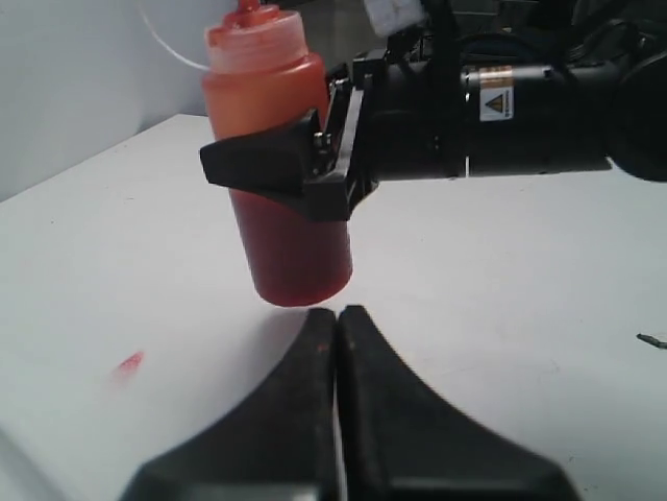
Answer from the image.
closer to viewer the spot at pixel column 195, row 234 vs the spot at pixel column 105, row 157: the spot at pixel column 195, row 234
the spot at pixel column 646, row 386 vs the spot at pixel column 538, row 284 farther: the spot at pixel column 538, row 284
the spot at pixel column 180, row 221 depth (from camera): 51 cm
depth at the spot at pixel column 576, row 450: 28 cm
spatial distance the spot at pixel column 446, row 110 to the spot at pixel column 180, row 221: 34 cm
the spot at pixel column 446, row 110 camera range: 24 cm
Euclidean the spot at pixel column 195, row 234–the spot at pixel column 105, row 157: 26 cm
